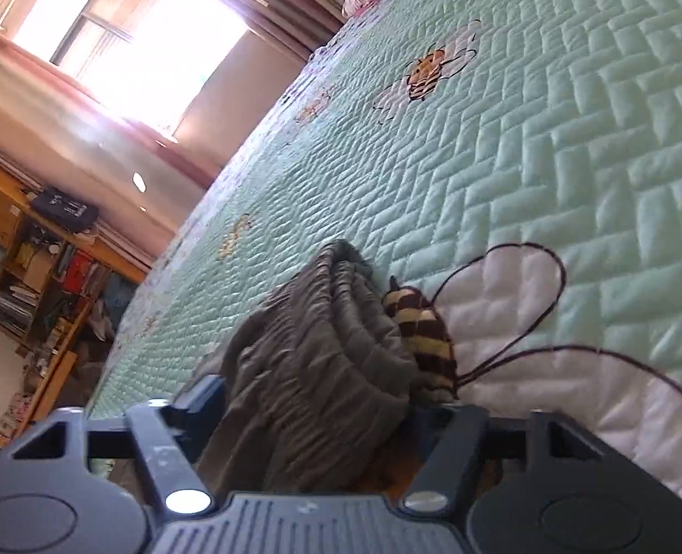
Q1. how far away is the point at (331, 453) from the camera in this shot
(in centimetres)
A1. 10.9 centimetres

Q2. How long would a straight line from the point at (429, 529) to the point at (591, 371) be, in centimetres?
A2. 7.4 centimetres

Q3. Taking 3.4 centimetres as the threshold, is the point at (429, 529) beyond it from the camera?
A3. yes

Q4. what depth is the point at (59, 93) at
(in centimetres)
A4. 191.2 centimetres

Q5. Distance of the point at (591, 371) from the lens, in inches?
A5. 3.8 inches

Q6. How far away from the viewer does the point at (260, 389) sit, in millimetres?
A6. 126 millimetres

